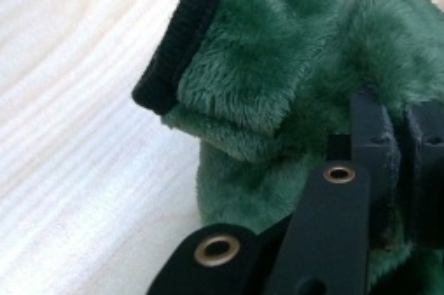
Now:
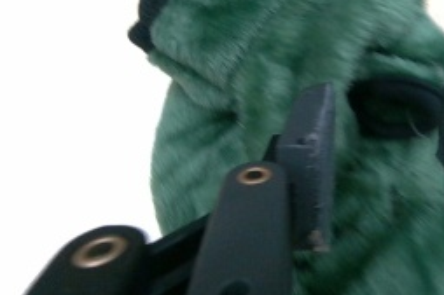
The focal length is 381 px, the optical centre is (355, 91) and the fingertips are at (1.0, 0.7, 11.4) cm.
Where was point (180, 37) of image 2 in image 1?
[214, 88]
